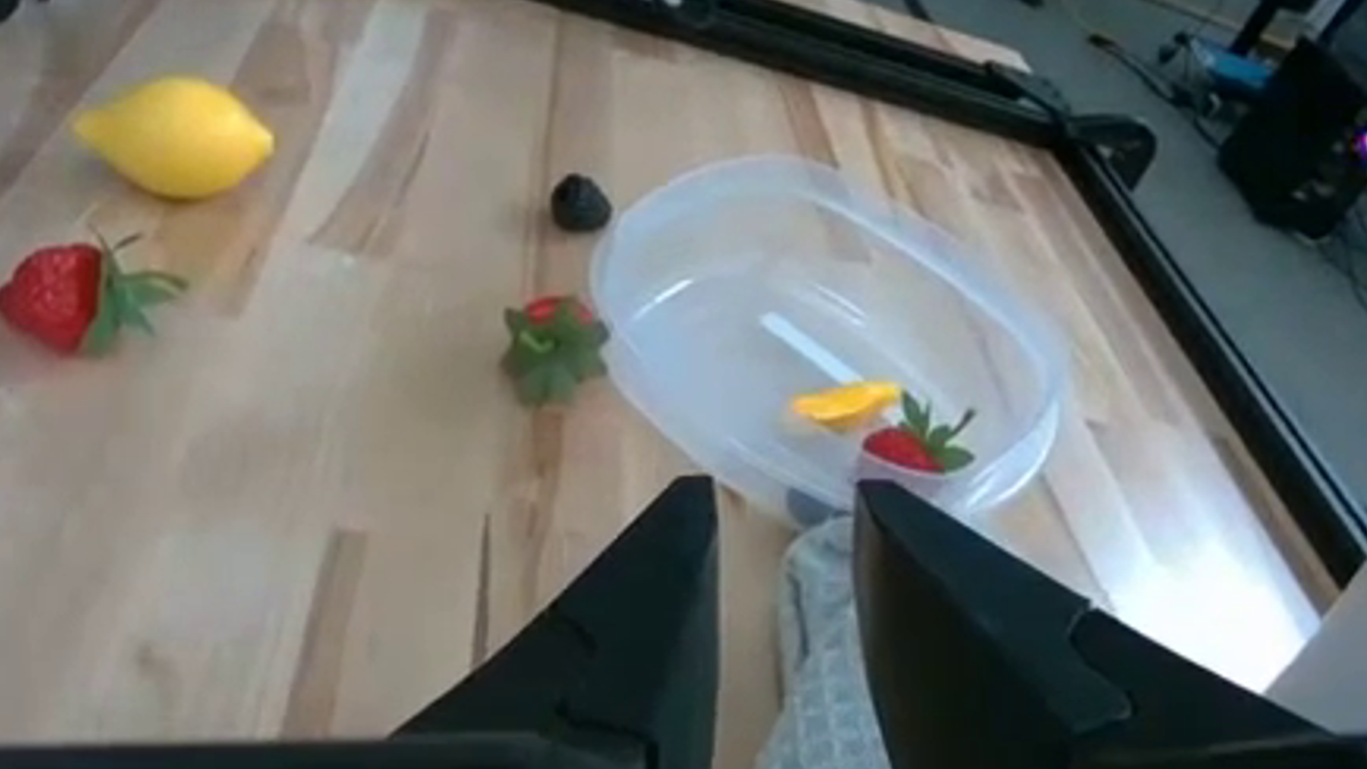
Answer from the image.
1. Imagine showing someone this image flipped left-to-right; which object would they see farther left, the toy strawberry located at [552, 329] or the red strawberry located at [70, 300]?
the toy strawberry
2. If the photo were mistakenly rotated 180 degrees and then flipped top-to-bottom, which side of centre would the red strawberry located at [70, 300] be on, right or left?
right
